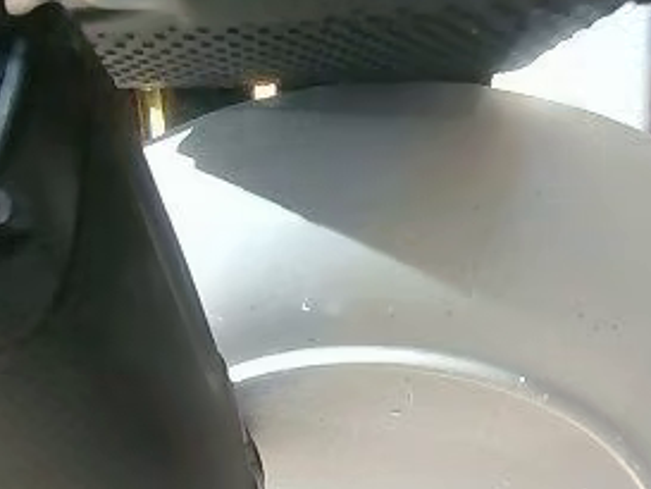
Measured point to point, the surface at (x=525, y=380) and the surface at (x=251, y=156) are 56 mm apart.
The distance from the camera to the surface at (x=144, y=254) comes out to 66 mm.
Relative to the camera, the surface at (x=153, y=301) sits at a depth of 67 mm.
From the lens, the surface at (x=401, y=32) is about 84 mm away.
The camera sees the surface at (x=454, y=32) at a depth of 84 mm.
